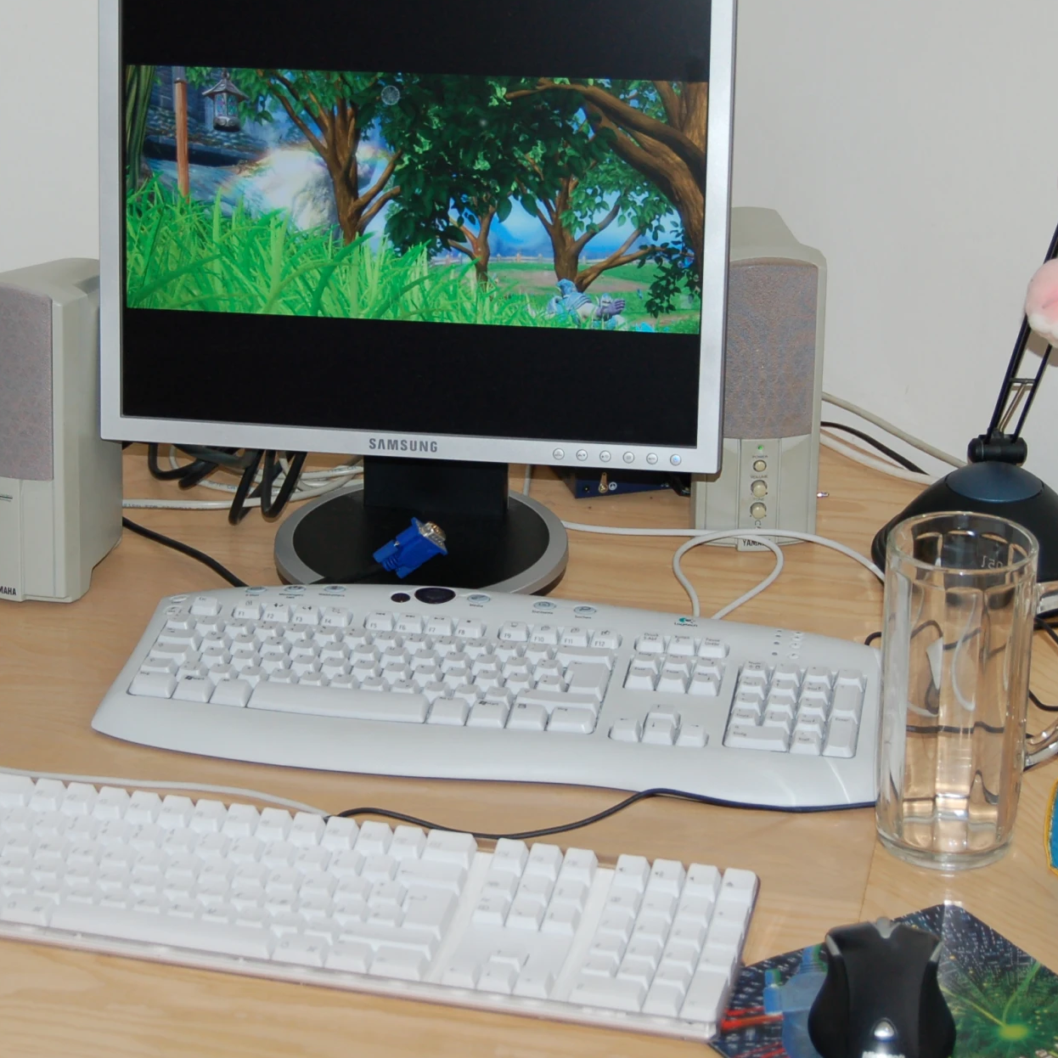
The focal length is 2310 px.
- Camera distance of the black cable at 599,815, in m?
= 1.30
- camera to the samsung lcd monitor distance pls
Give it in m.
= 1.52
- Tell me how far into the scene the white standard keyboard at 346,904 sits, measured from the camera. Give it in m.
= 1.20
